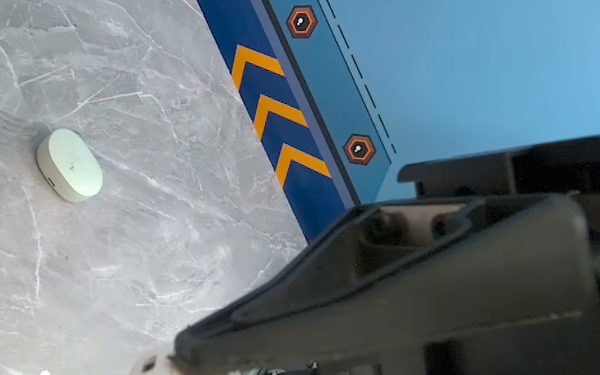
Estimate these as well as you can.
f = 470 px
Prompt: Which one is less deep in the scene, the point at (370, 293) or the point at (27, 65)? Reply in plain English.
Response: When the point at (370, 293) and the point at (27, 65) are compared by distance to the camera, the closer is the point at (370, 293).

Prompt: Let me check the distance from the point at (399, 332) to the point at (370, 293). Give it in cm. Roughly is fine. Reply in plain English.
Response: The straight-line distance between the point at (399, 332) and the point at (370, 293) is 1 cm.

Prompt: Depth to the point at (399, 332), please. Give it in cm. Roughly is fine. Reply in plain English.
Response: In camera coordinates, the point at (399, 332) has a depth of 10 cm.

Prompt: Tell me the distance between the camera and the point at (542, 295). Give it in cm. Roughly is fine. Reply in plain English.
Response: The distance between the lens and the point at (542, 295) is 11 cm.

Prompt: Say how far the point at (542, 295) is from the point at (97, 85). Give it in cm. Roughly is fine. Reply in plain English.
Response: A straight line from the point at (542, 295) to the point at (97, 85) would be 44 cm long.

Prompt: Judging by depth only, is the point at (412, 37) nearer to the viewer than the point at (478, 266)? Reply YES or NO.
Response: NO

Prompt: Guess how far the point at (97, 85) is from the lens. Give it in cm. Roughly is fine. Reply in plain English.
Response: The image puts the point at (97, 85) at a depth of 45 cm.

